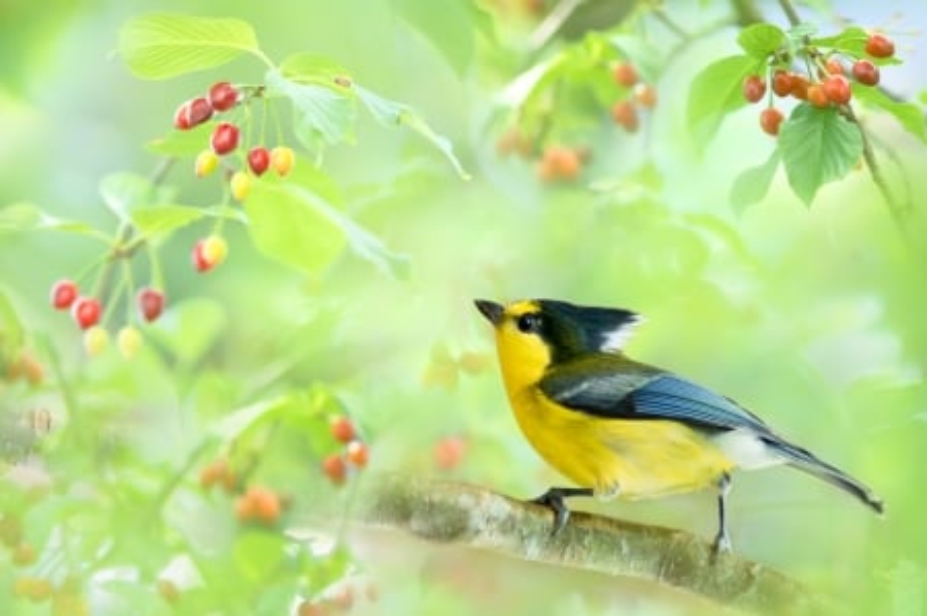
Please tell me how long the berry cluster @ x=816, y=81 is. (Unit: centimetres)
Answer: 4.2 centimeters
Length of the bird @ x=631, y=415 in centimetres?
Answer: 12.8 centimeters
